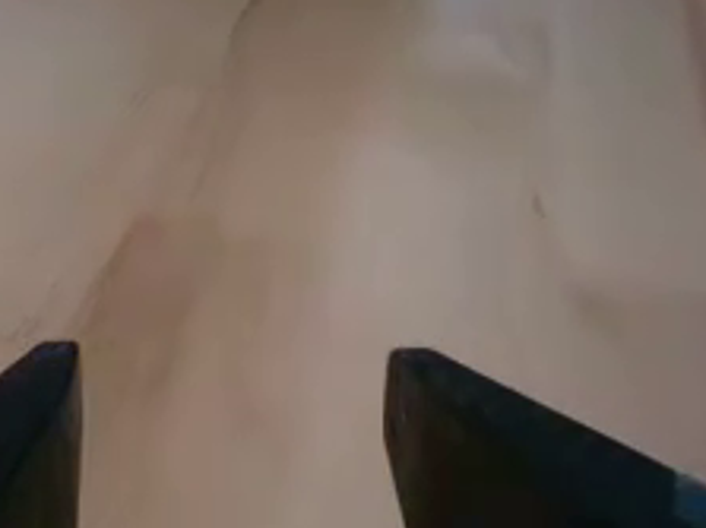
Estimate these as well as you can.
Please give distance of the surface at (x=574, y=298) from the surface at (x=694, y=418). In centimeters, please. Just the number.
3.5
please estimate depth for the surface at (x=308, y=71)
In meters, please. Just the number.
0.291
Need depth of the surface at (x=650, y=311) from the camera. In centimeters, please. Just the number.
23.6
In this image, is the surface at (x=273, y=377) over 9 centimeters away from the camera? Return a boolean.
True
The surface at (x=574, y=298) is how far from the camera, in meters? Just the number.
0.234
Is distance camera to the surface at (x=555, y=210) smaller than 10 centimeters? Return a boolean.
False
